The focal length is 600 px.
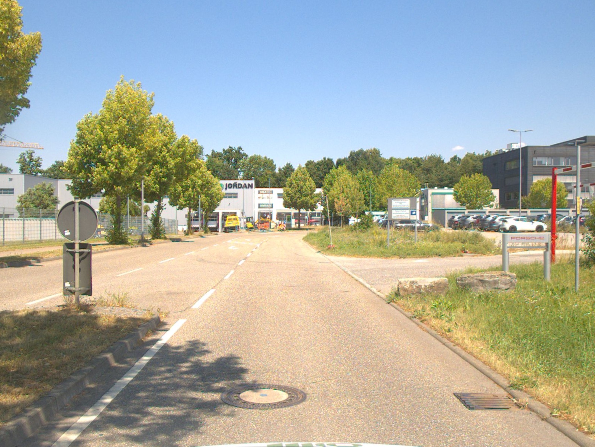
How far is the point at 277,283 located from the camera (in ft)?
51.3

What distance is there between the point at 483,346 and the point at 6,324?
5.98 m

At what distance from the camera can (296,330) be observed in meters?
8.61

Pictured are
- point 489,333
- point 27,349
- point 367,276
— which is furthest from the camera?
point 367,276

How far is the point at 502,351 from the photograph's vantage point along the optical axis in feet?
22.9

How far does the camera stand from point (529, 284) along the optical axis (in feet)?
41.9

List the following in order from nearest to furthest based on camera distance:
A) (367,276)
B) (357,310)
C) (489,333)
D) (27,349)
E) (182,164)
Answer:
(27,349) < (489,333) < (357,310) < (367,276) < (182,164)

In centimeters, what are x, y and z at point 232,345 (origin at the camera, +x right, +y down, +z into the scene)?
(-82, 147, 757)

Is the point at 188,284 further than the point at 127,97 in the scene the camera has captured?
No

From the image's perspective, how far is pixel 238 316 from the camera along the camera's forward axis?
32.8 feet

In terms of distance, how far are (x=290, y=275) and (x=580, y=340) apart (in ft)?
38.7

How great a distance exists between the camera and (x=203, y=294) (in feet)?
41.8

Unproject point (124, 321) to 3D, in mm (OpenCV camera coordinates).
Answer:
(-2344, 1268, 8104)

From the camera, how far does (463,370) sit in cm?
653

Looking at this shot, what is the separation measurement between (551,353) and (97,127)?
105 feet

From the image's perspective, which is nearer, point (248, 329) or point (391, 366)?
point (391, 366)

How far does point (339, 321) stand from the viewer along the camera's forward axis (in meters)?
9.49

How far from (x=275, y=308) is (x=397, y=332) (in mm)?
2750

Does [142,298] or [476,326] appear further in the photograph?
[142,298]

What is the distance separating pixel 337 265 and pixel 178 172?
2468 centimetres

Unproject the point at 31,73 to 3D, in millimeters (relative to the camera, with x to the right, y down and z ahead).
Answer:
(-8170, -4386, 18246)

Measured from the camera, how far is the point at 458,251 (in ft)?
83.6

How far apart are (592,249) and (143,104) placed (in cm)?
2510
